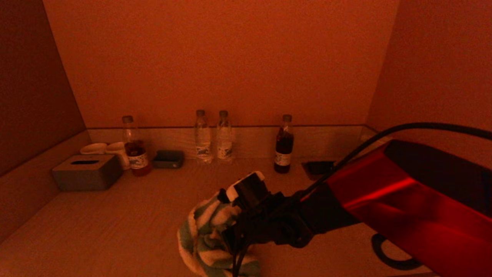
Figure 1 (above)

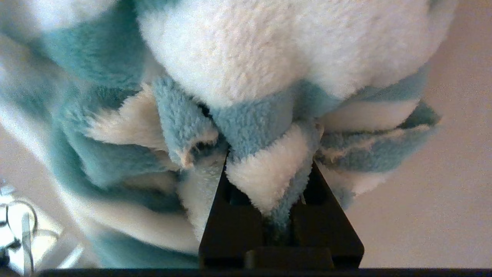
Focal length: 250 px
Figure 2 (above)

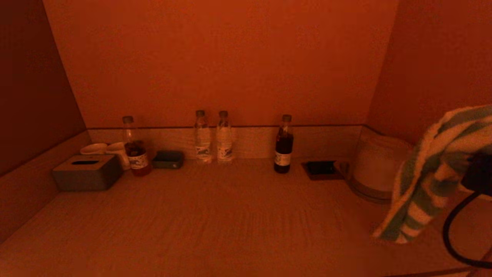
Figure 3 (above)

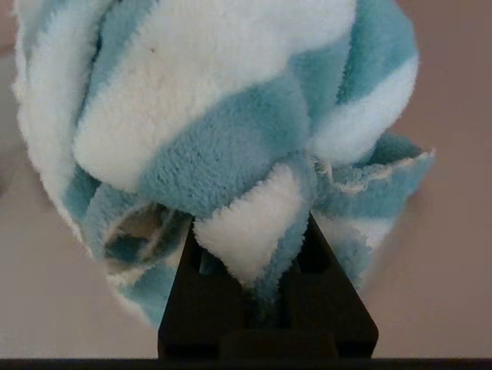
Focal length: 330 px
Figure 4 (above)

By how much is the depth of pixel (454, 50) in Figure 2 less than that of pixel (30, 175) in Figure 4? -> 0.382 meters.
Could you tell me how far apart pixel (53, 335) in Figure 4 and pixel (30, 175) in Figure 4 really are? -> About 0.284 meters.
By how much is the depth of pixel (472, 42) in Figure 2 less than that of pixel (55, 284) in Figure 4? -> 0.265 meters.
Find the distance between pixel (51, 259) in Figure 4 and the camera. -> About 0.424 meters.
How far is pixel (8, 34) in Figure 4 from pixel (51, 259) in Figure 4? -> About 0.346 meters.
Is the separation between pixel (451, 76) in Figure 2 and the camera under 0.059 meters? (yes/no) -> No.
